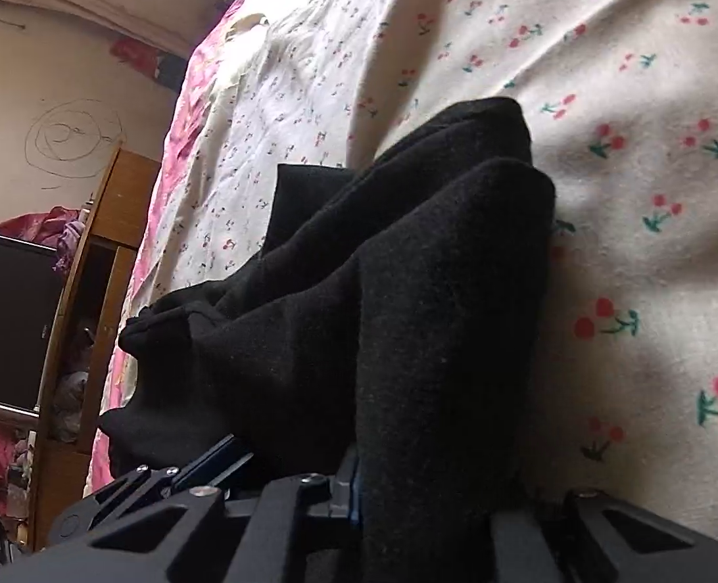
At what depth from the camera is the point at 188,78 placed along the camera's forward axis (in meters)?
1.224

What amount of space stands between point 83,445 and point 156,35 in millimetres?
1885

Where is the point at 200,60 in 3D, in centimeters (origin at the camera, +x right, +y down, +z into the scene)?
(-43.9, -64.2, 120.1)

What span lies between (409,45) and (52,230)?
1.842 meters

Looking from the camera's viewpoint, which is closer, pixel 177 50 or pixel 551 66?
pixel 551 66

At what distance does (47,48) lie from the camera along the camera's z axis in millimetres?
1905

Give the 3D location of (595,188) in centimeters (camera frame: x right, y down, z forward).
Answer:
(6.9, -3.2, 13.1)

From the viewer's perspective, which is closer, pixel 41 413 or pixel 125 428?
pixel 125 428

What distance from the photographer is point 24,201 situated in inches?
66.69

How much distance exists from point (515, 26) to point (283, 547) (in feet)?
0.748

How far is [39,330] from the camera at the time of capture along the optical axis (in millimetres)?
1465

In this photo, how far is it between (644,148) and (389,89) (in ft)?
0.599

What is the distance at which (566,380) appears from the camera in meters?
0.124

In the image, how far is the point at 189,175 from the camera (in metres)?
0.574

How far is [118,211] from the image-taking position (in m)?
1.435

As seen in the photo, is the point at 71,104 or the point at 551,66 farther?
the point at 71,104

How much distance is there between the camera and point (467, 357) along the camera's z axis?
0.089 m

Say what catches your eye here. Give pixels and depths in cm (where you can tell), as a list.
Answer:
- pants (399, 294)
- wooden cabinet (103, 242): 138.8 cm
- black screen (4, 321): 140.5 cm
